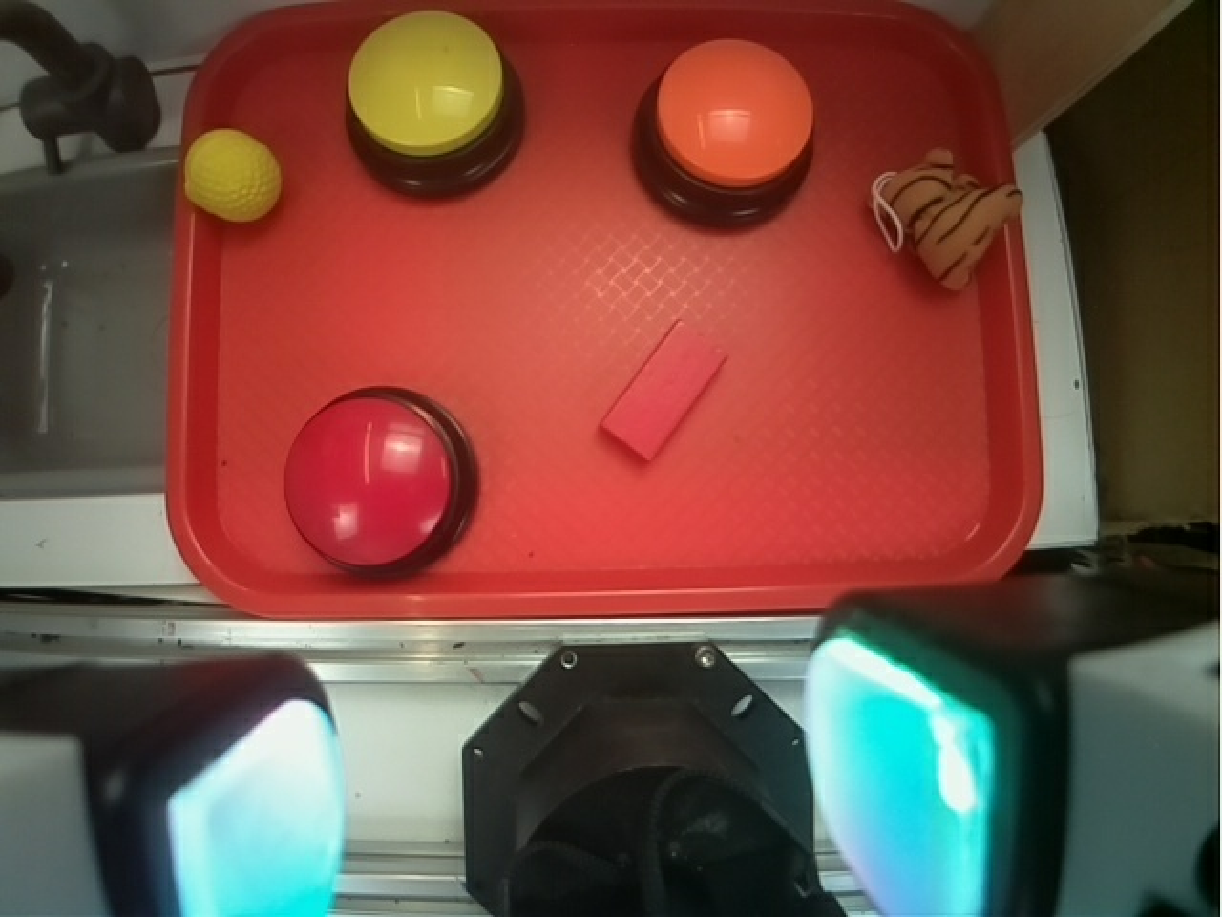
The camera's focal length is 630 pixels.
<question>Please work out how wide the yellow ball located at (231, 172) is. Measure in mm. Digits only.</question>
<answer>43</answer>
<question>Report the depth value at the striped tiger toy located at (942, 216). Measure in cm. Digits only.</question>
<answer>27.1</answer>
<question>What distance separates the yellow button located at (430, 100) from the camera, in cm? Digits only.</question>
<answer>26.8</answer>
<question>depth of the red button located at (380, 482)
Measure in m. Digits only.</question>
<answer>0.261</answer>
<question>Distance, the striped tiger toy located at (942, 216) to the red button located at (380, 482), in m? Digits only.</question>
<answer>0.271</answer>
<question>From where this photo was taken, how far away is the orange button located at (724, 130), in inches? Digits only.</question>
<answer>10.5</answer>
